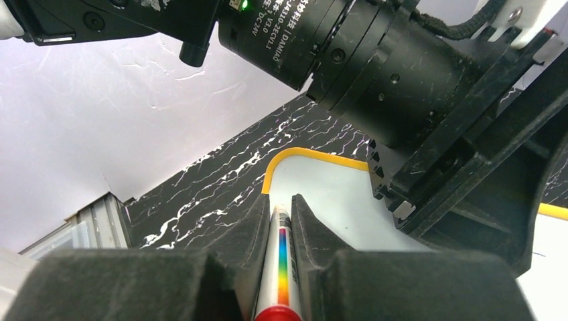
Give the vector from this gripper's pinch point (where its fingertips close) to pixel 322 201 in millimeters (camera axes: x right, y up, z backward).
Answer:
(29, -8, -57)

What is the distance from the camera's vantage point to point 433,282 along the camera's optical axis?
0.032 m

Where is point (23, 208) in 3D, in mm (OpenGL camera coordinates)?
(-476, -82, -524)

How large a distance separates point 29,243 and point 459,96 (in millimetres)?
743

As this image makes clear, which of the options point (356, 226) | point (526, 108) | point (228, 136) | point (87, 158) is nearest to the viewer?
point (526, 108)

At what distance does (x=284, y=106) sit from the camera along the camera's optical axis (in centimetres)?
67.2

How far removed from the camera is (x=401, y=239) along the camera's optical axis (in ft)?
0.620

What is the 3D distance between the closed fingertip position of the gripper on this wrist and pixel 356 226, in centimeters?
7.3

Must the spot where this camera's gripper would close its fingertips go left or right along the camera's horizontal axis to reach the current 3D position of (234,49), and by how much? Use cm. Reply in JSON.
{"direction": "left", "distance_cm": 2.2}

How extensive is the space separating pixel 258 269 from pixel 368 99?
0.088 meters

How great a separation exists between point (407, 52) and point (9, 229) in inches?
27.98

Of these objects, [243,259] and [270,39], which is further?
[270,39]

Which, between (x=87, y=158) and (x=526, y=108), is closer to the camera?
(x=526, y=108)

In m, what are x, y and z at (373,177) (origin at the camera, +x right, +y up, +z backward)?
(0.051, -0.008, -0.168)

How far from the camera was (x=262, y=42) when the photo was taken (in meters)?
0.127

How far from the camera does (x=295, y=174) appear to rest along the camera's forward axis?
0.214m

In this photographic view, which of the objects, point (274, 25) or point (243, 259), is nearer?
point (243, 259)

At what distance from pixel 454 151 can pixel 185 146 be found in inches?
23.24

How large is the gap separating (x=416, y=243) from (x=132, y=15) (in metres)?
0.192

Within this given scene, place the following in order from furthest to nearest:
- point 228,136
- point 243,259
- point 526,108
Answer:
1. point 228,136
2. point 526,108
3. point 243,259

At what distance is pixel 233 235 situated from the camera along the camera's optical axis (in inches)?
3.65

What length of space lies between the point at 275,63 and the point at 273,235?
3.01 inches

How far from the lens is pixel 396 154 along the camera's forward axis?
14.2 centimetres

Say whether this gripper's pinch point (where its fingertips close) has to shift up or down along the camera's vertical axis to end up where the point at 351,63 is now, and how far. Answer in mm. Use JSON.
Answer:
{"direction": "up", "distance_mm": 61}

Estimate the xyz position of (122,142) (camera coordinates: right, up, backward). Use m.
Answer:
(-0.316, 0.042, -0.562)

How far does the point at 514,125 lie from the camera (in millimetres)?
111

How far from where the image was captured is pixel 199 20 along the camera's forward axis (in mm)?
105
